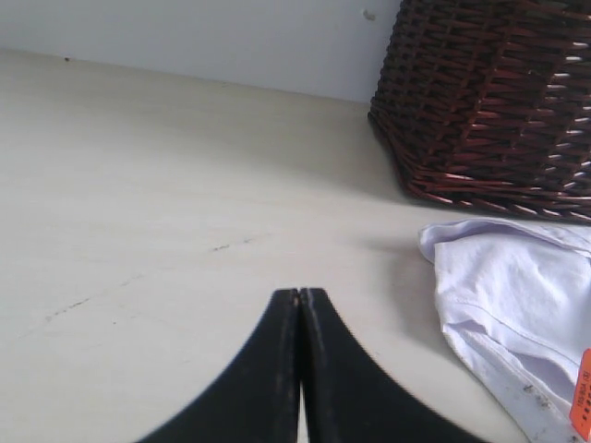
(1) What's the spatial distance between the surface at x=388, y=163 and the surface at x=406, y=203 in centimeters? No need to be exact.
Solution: Around 8 centimetres, point to point.
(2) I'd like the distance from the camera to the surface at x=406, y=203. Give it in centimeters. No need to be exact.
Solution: I'd say 49 centimetres.
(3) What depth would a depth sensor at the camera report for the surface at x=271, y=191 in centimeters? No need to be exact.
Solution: Depth: 46 centimetres.
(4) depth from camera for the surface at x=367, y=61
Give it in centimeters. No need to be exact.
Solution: I'd say 66 centimetres.
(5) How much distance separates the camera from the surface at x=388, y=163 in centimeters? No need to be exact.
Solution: 55 centimetres from the camera.
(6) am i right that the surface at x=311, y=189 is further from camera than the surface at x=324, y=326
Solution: yes
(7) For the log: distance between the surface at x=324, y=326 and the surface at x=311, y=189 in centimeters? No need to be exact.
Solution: Approximately 38 centimetres.
